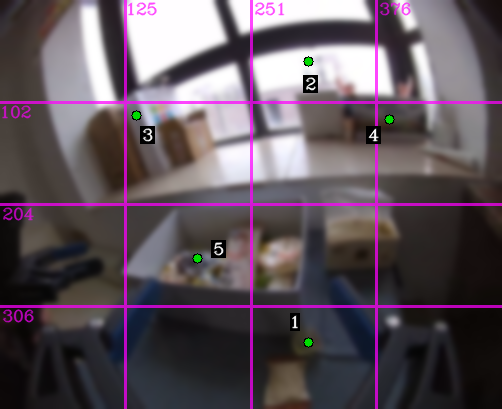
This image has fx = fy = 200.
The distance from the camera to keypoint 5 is 33.6 centimetres.
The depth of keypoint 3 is 71.2 centimetres.
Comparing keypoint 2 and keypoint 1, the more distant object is keypoint 2.
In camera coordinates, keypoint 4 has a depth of 52.0 centimetres.
